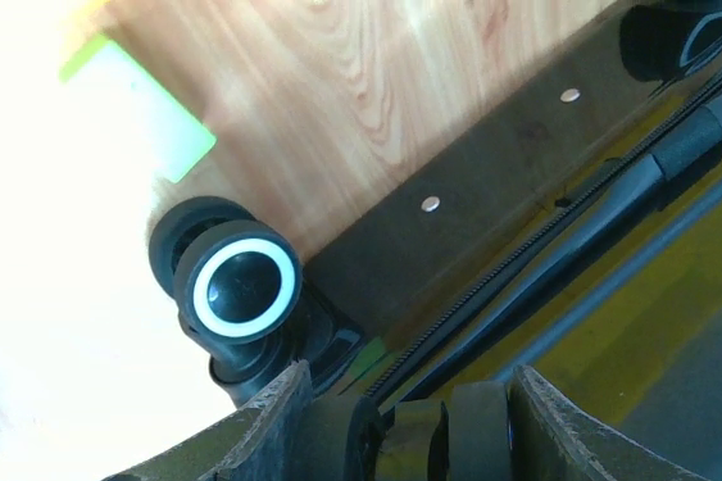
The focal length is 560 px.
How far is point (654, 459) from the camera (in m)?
0.086
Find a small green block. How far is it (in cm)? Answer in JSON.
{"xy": [114, 89], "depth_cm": 19.6}
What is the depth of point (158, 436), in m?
0.313
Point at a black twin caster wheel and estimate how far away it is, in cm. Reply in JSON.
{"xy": [258, 317], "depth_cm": 24.6}
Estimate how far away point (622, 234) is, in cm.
19.7
